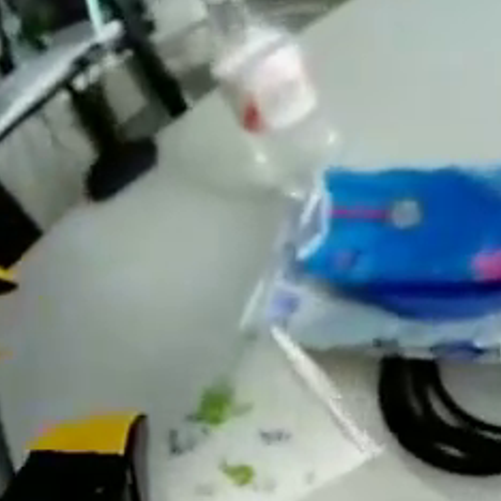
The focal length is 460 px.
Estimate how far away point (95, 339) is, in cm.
30.3
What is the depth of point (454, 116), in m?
0.34
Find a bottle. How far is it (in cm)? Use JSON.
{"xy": [264, 82], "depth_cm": 27.2}
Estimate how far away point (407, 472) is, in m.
0.17
